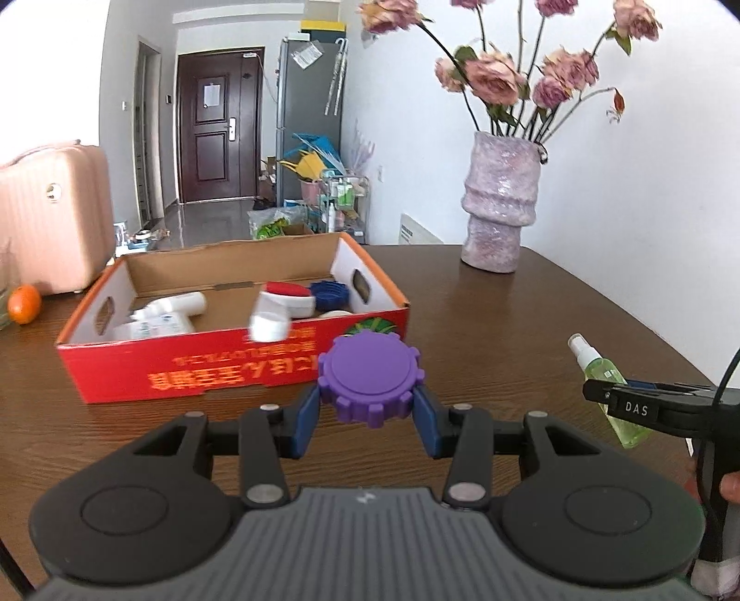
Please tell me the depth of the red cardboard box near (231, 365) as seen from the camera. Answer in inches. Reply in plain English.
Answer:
In this image, the depth of the red cardboard box near (231, 365) is roughly 10.9 in.
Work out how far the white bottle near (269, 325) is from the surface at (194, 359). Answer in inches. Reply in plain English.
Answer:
The distance separating the white bottle near (269, 325) and the surface at (194, 359) is roughly 3.9 in.
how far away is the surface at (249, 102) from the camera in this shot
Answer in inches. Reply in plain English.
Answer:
Looking through the camera, the surface at (249, 102) is about 148.9 in away.
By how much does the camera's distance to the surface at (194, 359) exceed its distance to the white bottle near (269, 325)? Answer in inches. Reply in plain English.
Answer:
Depth-wise, the surface at (194, 359) exceeds the white bottle near (269, 325) by 1.8 in.
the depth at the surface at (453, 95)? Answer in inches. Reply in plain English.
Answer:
From the viewpoint of this photo, the surface at (453, 95) is 40.9 in away.
